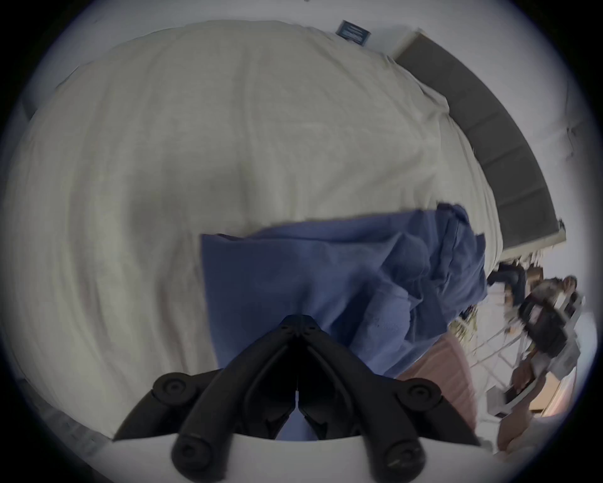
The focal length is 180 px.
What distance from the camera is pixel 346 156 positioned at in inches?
7.68

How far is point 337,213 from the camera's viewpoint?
0.171 meters

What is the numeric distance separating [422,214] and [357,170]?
112 millimetres

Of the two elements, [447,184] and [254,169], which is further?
[447,184]

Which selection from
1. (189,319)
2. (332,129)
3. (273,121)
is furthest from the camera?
(332,129)

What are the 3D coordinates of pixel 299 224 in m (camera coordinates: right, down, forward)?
(-0.002, -0.014, 0.148)

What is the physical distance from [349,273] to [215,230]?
0.365ft

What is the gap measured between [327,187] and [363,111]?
19.5cm

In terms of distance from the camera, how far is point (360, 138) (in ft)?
0.702

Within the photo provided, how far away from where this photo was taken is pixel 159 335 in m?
0.093

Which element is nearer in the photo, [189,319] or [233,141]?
[189,319]

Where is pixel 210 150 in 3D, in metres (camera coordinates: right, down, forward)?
(-0.084, -0.084, 0.136)

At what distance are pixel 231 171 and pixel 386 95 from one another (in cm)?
42.7

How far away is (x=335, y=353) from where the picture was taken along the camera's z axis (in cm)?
6.7

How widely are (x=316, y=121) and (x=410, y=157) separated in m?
0.188

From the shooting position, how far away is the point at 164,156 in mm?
118

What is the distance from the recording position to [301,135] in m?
0.177

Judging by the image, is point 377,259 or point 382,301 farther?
point 377,259

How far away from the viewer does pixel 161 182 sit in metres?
0.115

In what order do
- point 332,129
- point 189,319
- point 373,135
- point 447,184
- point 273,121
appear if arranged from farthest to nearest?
point 447,184 > point 373,135 > point 332,129 > point 273,121 > point 189,319

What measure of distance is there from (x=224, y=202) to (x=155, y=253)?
0.069 metres

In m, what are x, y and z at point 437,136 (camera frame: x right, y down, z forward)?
(0.380, -0.295, 0.345)

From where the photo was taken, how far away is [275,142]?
0.531 feet
